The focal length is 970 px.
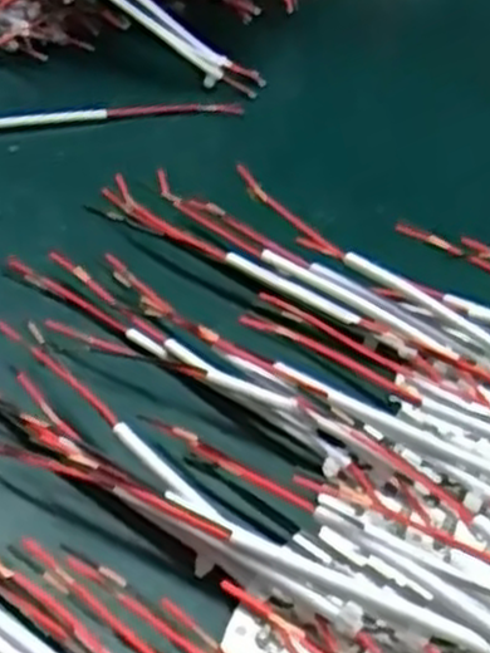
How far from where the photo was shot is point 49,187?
39.6 centimetres

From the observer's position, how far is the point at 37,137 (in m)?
0.423

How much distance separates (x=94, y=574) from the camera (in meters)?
0.242

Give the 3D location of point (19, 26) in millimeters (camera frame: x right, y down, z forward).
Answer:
(-109, -145, 460)

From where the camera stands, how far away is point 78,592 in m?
0.241

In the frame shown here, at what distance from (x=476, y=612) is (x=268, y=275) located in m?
0.139

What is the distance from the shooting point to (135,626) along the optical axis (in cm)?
23.5

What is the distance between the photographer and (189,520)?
259mm

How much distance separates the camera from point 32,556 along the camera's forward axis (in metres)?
0.249

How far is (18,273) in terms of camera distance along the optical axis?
34.9 cm

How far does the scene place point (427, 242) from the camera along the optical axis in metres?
0.331

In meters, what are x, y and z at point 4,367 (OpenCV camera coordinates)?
(-0.080, 0.013, 0.325)

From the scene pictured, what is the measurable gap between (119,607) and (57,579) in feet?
0.059

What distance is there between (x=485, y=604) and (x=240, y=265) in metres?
0.146

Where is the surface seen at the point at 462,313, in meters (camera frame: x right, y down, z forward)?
(0.070, -0.005, 0.314)
